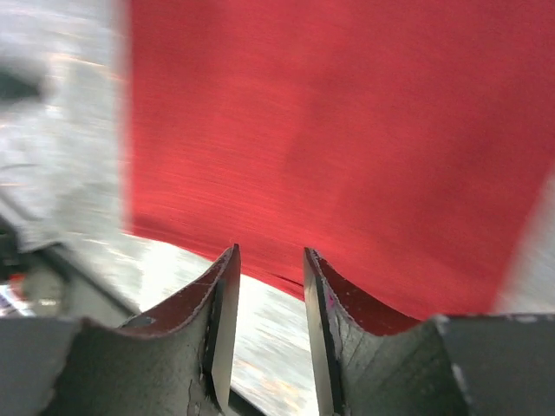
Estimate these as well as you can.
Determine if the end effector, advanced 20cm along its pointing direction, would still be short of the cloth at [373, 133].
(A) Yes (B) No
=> (B) No
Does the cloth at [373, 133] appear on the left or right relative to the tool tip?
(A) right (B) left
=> (A) right
